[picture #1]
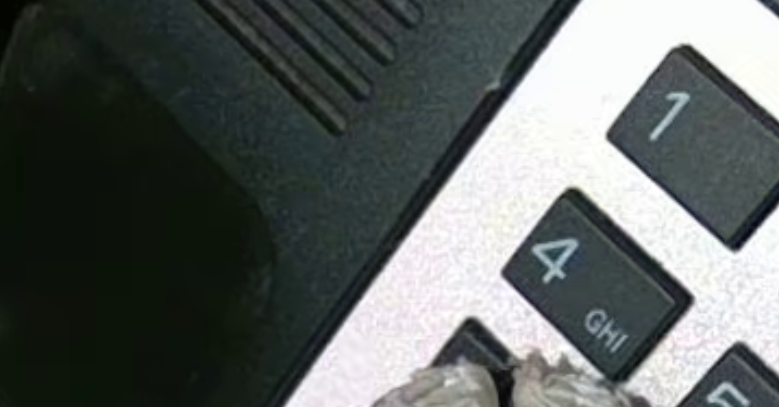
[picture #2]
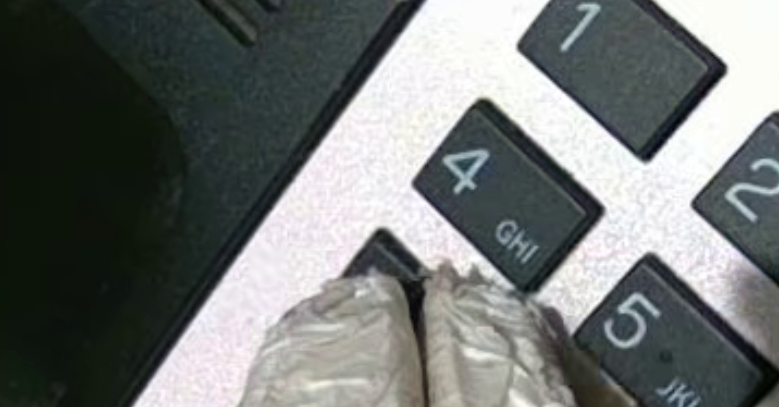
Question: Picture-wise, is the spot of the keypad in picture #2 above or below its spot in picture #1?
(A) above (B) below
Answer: A

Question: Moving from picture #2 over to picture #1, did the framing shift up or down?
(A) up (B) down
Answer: A

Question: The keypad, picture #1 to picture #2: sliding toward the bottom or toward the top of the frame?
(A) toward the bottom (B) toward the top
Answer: B

